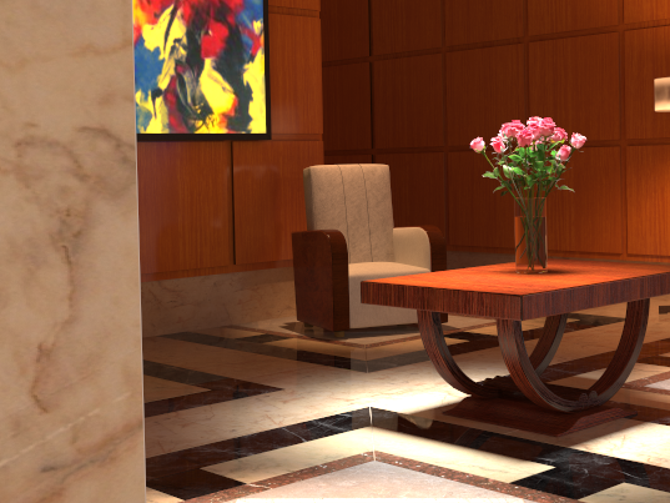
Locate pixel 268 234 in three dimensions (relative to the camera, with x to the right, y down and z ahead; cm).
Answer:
(-42, -11, 691)

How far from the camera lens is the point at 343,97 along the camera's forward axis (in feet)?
32.1

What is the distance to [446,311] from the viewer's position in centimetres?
384

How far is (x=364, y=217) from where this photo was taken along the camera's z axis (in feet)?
21.8

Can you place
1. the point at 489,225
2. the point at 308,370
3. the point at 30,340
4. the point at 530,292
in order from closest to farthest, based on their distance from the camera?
the point at 30,340 → the point at 530,292 → the point at 308,370 → the point at 489,225

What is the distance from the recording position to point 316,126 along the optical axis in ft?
23.5

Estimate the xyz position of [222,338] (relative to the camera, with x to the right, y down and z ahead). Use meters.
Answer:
(-0.63, 0.49, 6.24)

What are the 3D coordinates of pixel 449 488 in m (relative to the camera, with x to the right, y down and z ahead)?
(0.34, 0.70, 3.35)

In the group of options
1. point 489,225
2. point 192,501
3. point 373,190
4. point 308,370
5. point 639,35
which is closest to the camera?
point 192,501

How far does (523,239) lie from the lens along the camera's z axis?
4250 mm

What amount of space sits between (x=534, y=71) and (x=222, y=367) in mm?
4070

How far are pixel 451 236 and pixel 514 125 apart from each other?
4.79 meters

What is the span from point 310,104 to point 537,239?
10.3 feet

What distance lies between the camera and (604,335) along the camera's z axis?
20.3ft

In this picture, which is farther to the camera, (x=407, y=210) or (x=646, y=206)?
(x=407, y=210)

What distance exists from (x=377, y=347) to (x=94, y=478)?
5290mm

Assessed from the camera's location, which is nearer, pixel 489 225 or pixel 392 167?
pixel 489 225

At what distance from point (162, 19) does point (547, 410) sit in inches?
130

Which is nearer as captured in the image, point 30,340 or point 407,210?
point 30,340

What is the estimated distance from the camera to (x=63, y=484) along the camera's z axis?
0.59 meters

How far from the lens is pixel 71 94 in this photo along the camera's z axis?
1.92ft

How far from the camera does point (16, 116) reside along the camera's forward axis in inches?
22.2

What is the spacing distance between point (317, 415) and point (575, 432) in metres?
0.97
